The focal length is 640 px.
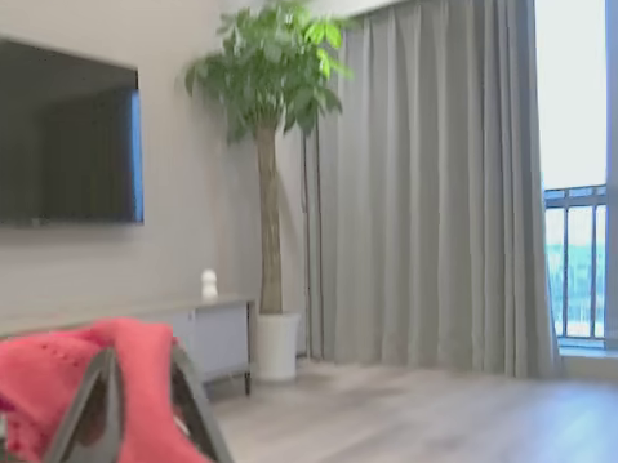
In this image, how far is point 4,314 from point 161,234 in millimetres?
960

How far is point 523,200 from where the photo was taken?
3.599 metres

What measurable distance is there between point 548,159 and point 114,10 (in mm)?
2312

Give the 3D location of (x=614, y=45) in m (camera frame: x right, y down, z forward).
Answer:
(1.396, -0.858, 3.593)

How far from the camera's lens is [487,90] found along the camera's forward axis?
3.708 meters

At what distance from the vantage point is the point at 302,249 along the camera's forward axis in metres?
4.148

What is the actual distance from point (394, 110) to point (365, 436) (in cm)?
210.5

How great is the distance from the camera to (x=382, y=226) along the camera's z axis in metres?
3.955

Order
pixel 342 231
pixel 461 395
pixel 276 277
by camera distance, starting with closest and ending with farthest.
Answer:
1. pixel 461 395
2. pixel 276 277
3. pixel 342 231

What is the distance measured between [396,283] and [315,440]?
1667 millimetres

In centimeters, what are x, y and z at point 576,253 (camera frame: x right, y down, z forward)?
(129.7, 13.1, 365.1)

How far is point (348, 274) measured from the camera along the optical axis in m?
4.028

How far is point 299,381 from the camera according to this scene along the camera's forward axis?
11.265 feet

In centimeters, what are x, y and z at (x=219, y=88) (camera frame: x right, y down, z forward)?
(-45.7, -72.8, 334.8)

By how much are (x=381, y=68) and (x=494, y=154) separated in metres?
0.819

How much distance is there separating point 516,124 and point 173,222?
5.831 feet

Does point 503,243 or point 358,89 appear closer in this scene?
point 503,243

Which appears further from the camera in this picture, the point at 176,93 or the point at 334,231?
the point at 334,231

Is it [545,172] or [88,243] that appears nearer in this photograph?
[88,243]

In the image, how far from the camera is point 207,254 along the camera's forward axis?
3.342 meters

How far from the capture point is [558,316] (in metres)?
3.661

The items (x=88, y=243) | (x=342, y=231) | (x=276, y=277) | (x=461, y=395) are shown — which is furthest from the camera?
(x=342, y=231)

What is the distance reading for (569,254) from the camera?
144.19 inches
